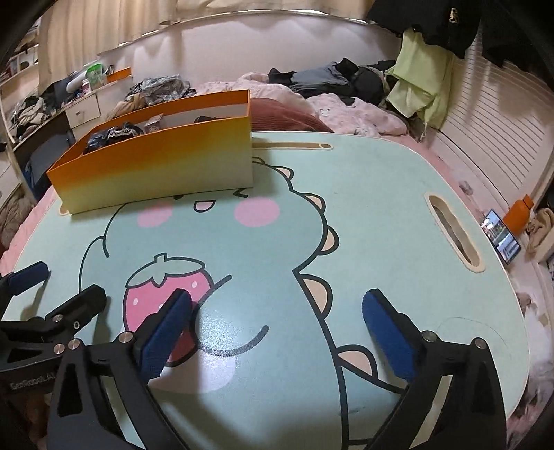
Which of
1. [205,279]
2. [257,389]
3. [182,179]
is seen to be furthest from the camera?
[182,179]

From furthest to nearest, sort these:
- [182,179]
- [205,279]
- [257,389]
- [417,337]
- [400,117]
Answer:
[400,117]
[182,179]
[205,279]
[257,389]
[417,337]

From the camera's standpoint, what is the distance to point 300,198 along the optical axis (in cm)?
17.8

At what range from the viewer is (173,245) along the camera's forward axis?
5.63 inches

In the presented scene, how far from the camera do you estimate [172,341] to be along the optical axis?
7.9cm

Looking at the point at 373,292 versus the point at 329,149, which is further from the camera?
the point at 329,149

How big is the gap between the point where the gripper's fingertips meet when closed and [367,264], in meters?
0.062

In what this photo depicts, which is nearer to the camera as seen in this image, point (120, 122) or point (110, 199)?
point (110, 199)

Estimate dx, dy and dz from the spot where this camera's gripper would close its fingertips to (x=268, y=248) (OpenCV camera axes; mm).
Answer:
(-6, -26, 13)

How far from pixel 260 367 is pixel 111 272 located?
0.417 ft

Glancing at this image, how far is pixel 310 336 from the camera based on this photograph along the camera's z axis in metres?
0.102

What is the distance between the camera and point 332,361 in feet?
0.300

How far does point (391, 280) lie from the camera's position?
0.122m

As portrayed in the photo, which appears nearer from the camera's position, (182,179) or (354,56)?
(182,179)

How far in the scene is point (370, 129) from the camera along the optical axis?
60.1 cm

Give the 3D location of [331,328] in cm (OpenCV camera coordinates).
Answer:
(3.0, 5.2, 10.4)

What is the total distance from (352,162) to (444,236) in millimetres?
130

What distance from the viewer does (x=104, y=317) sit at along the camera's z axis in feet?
0.328

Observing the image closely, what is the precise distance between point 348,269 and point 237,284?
70 millimetres

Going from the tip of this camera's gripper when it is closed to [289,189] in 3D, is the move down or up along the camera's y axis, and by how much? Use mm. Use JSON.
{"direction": "up", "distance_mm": 74}

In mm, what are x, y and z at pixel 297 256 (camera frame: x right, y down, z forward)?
(14, 16, 138)

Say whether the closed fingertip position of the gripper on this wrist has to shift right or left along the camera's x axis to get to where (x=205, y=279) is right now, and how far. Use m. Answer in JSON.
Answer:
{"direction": "left", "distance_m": 0.045}

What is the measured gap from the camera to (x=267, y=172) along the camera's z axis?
0.205 meters

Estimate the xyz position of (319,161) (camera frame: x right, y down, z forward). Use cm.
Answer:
(4.8, -7.7, 22.1)

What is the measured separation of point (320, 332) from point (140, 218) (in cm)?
16.9

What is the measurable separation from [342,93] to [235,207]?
100.3 centimetres

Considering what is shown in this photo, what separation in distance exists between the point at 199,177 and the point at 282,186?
0.241 ft
